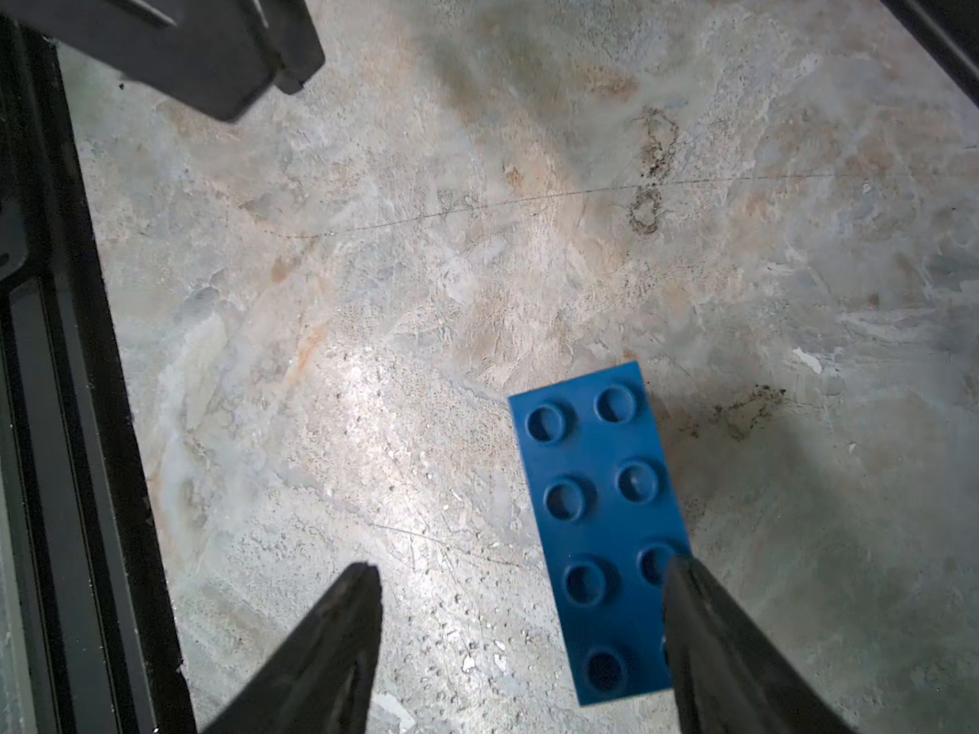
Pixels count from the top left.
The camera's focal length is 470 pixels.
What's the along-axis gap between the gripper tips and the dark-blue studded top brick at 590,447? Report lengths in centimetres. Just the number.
2.9
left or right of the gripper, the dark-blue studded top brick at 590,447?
right
